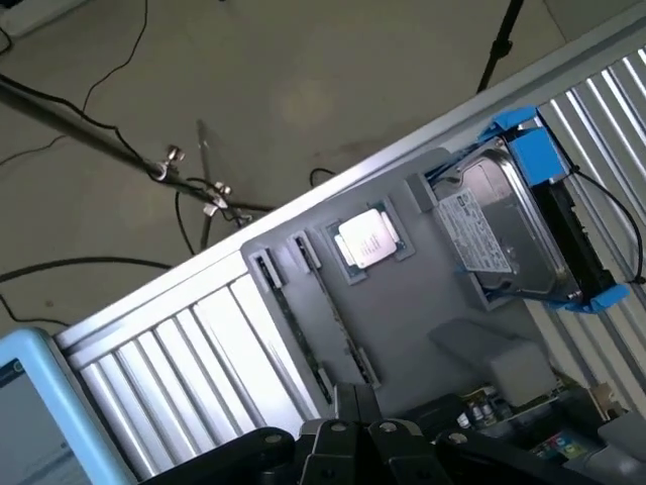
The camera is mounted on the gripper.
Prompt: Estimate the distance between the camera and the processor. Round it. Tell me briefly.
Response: Approximately 34 centimetres.

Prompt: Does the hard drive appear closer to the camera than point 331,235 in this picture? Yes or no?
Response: yes

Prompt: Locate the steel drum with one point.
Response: I don't see any steel drum in this image.

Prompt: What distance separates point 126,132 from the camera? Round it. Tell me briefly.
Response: 120 centimetres or so.

